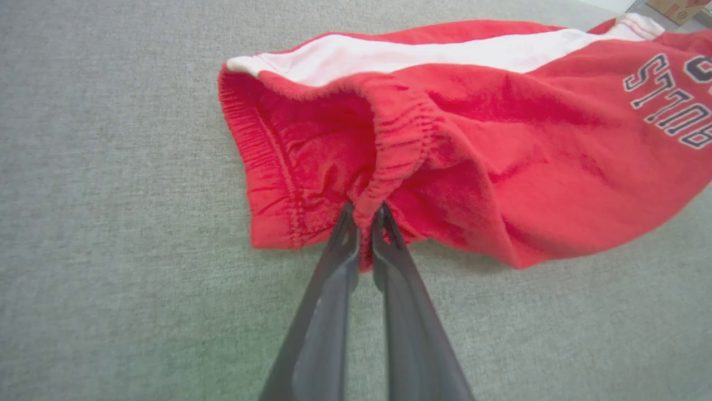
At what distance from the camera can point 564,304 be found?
150 mm

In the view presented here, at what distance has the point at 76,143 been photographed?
121 millimetres

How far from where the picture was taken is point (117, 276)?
105mm

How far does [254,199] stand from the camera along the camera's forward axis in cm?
12.6

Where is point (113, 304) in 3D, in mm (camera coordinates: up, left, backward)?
(-44, 93, -101)

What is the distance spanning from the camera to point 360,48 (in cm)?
15.0

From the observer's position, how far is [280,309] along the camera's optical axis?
11.5cm

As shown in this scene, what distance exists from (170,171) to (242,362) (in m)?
0.089

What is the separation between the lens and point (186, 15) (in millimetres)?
170

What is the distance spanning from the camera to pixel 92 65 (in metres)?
0.140

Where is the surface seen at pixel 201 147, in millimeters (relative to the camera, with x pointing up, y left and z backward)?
(21, 75, -133)

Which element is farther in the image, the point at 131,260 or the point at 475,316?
the point at 475,316

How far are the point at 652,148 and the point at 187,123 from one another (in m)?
0.265

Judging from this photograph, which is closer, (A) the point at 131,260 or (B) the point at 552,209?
(A) the point at 131,260

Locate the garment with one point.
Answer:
[472,150]

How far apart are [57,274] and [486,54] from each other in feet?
0.828

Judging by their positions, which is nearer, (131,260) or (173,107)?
(131,260)

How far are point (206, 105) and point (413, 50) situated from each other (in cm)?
12.3
